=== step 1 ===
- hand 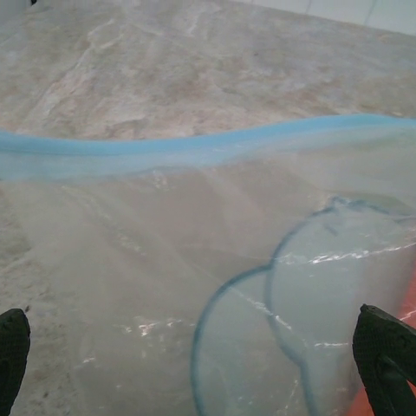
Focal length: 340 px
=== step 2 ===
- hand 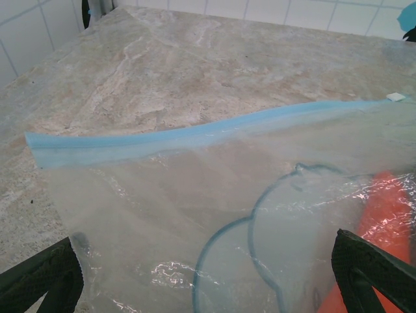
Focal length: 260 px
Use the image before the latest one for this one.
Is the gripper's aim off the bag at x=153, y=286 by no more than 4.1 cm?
yes
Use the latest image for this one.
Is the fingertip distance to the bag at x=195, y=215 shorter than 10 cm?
yes
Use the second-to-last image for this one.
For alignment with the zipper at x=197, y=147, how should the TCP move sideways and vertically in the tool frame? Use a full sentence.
The alignment correction needed for the zipper at x=197, y=147 in the end effector's frame is 0.4 cm to the right and 0.9 cm up.
